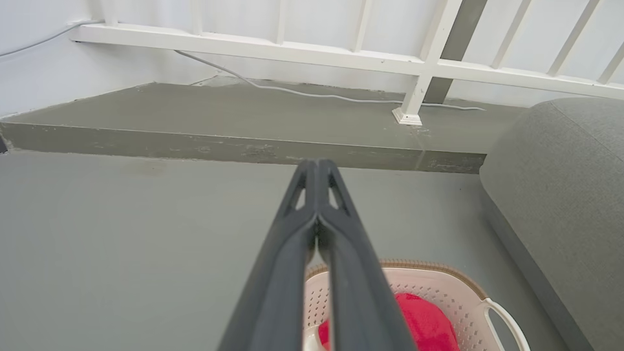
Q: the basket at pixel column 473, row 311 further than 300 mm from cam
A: yes
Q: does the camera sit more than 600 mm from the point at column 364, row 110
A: yes
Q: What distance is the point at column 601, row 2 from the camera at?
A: 733 mm
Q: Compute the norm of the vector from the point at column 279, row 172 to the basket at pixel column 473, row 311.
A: 482 mm
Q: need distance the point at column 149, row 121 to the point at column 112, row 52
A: 208 mm
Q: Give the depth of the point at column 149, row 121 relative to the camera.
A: 731 mm
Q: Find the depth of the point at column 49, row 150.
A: 702 mm
